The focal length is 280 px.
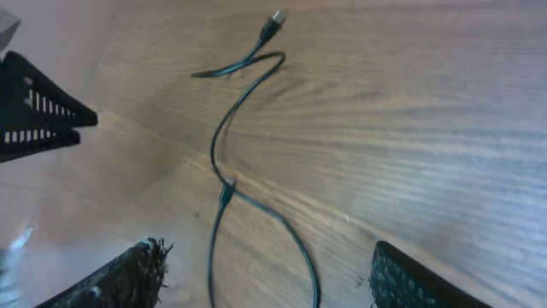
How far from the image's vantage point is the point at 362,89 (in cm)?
27.2

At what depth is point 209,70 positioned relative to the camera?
408mm

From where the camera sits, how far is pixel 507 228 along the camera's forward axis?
190 mm

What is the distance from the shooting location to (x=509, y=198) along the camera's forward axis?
0.192m

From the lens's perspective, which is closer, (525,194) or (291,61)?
(525,194)

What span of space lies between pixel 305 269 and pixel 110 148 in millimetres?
436

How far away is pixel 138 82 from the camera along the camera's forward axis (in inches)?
20.33

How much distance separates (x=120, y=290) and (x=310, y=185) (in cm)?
22.4

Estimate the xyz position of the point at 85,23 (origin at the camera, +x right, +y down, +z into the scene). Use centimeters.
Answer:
(-42.8, -29.7, 63.2)

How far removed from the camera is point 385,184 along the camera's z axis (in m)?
0.240

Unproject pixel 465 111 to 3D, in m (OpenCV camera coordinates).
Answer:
(0.156, -0.033, 0.220)

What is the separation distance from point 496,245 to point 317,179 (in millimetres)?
144

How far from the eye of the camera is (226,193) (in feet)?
1.097

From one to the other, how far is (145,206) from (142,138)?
120 millimetres

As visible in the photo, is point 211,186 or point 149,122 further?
point 149,122

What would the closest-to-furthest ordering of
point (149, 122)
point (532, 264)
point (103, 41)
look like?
point (532, 264) < point (149, 122) < point (103, 41)

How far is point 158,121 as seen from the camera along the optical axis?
1.475ft
